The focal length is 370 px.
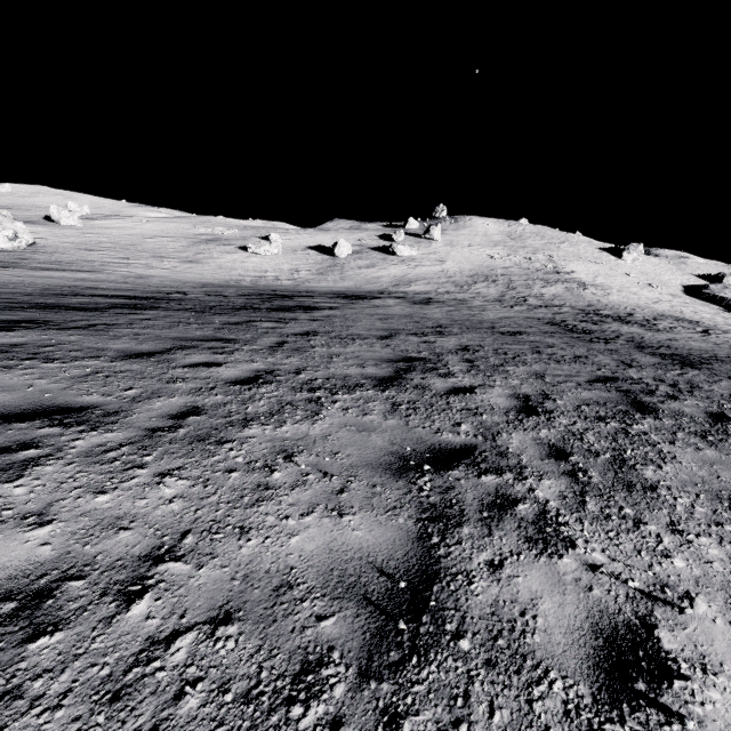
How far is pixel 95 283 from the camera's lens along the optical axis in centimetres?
1775

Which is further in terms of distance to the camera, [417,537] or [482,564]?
[417,537]

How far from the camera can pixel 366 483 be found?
10.2ft

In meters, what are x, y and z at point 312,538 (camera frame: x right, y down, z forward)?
(-0.36, 1.17, 2.47)

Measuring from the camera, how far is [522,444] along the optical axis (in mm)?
4133

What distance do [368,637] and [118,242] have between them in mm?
46562

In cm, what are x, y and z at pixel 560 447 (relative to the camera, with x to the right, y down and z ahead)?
(222, 93, 417)

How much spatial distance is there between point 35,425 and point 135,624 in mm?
2677

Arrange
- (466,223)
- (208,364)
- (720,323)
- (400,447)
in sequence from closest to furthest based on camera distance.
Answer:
(400,447) → (208,364) → (720,323) → (466,223)

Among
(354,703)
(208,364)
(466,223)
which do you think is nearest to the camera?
(354,703)

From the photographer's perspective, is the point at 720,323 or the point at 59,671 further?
the point at 720,323

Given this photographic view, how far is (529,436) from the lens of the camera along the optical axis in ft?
14.3

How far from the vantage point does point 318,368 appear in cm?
637

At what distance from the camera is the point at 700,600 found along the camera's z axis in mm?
2297

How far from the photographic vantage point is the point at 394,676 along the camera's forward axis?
5.58 feet

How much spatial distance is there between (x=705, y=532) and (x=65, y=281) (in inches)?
906

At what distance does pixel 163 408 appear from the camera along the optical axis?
4129 mm

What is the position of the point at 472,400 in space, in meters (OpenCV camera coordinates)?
(1.60, 0.52, 5.47)

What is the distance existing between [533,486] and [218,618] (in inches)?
107

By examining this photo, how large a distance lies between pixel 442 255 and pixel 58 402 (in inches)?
1925

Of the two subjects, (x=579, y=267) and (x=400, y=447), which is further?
(x=579, y=267)

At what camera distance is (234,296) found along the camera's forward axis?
17844mm

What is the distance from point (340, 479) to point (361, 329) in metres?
8.09
